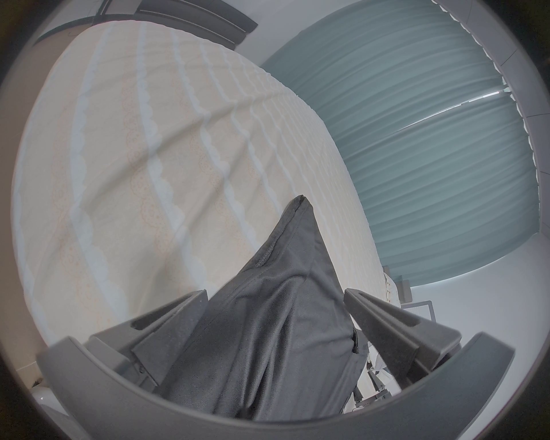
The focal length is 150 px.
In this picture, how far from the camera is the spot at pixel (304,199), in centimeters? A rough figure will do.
28 cm
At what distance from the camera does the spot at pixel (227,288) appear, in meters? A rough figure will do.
0.13 m
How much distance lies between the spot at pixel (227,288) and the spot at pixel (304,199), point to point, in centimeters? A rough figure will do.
20 cm
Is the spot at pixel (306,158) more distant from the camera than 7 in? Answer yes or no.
yes
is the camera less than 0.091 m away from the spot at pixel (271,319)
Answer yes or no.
no
